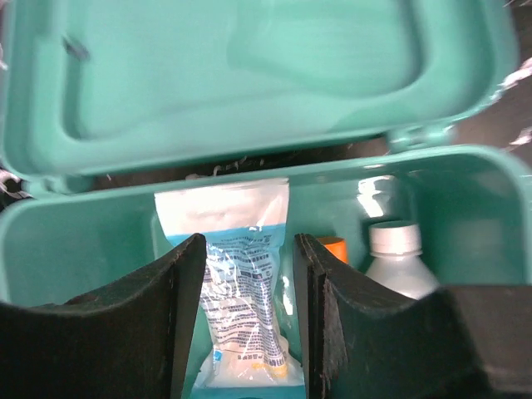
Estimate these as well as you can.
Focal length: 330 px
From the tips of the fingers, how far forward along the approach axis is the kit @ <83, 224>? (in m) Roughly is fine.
About 0.03 m.
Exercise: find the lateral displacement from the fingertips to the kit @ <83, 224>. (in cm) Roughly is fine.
Left: 9 cm.
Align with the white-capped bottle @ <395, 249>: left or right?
Right.
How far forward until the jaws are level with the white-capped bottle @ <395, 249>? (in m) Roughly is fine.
About 0.02 m.
